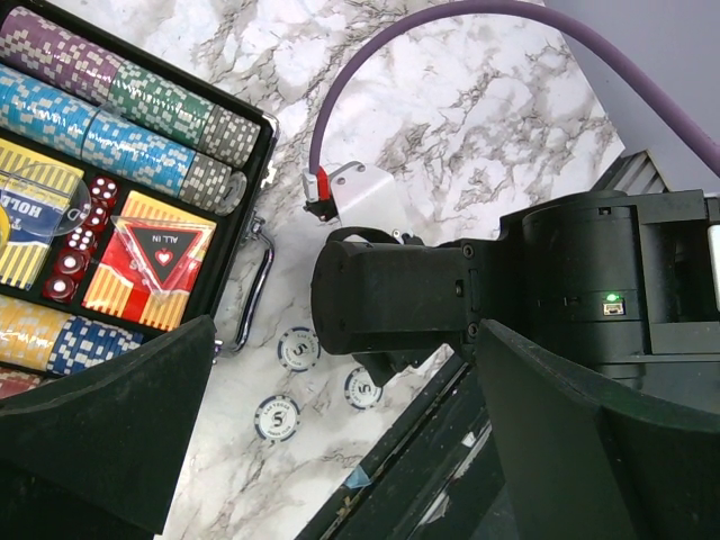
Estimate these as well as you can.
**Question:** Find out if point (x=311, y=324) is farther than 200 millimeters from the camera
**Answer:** yes

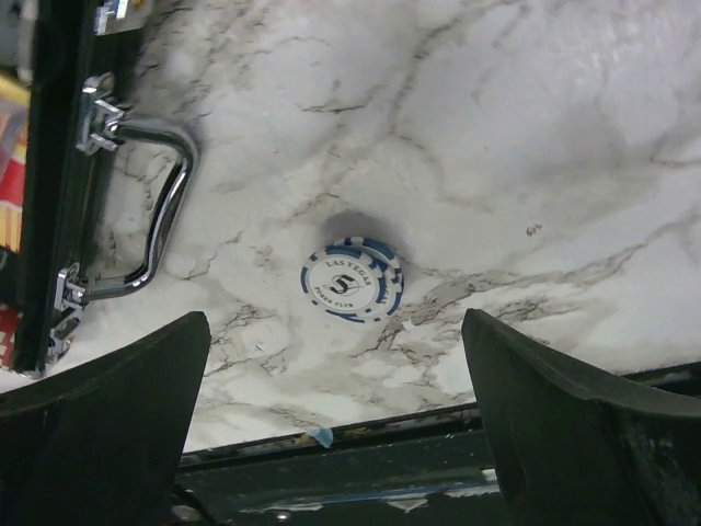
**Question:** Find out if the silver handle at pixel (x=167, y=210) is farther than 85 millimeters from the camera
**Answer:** yes

